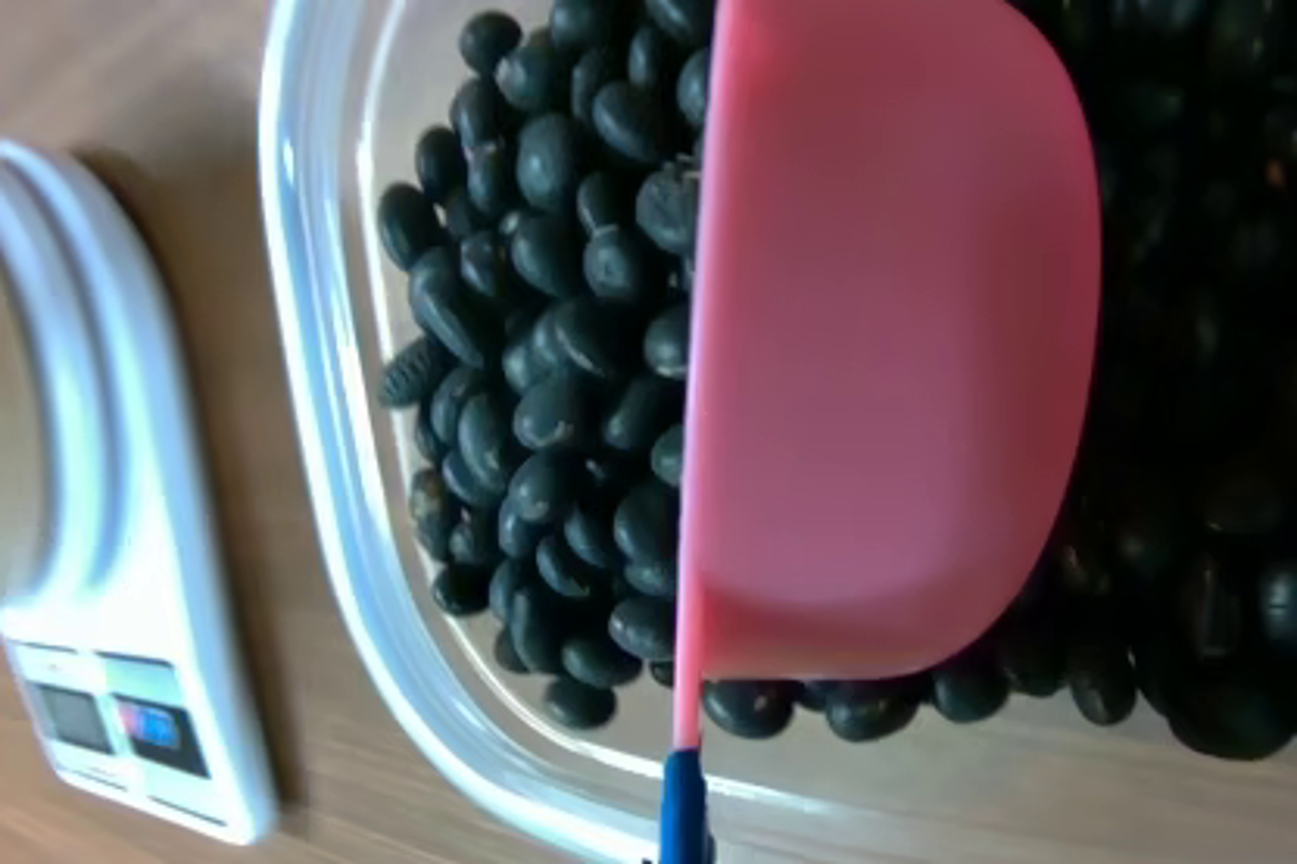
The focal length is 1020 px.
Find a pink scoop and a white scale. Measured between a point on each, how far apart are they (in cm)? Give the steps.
Pink scoop: at (896, 304), depth ≈ 8.9 cm
White scale: at (120, 625), depth ≈ 31.2 cm
Gap across the image ≈ 20.1 cm
Depth gap = 31.2 − 8.9 = 22.3 cm
Straight-line distance = √(gap across the image² + depth gap²) = √(20.1² + 22.3²) = 30.0 cm
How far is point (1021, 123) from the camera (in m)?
0.089
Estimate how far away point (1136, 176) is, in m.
0.100
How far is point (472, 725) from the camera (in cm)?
12.9
